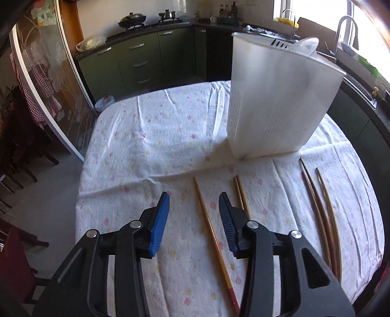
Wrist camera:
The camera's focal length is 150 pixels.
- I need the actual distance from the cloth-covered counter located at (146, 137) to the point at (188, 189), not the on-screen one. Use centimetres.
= 12.2
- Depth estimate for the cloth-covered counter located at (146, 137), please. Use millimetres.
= 248
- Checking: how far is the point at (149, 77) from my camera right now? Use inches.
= 59.2
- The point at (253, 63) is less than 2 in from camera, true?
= Nope.
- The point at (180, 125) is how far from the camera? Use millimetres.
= 260
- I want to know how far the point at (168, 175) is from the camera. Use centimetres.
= 20.4
